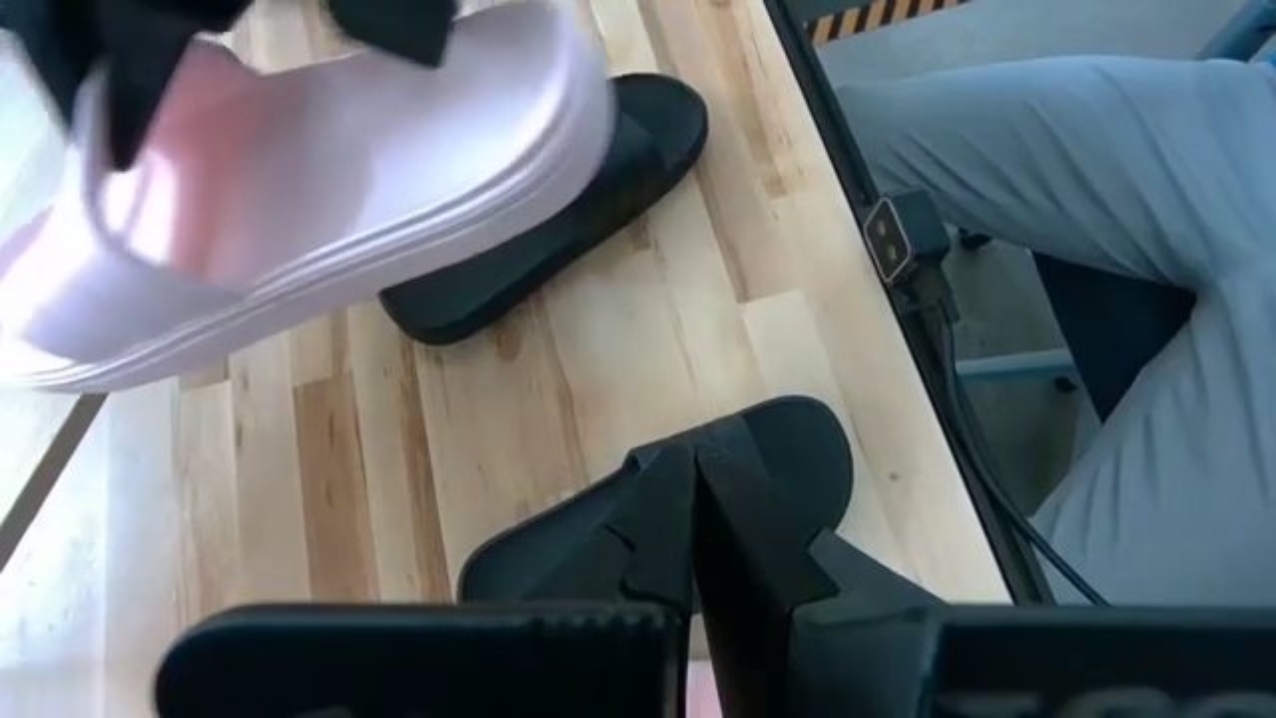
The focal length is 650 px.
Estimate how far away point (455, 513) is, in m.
0.41
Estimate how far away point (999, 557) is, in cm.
37.4
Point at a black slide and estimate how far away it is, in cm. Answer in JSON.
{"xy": [453, 300], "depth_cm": 42.1}
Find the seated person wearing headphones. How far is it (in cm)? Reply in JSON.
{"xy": [1097, 158], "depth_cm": 59.6}
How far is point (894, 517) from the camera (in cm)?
38.6
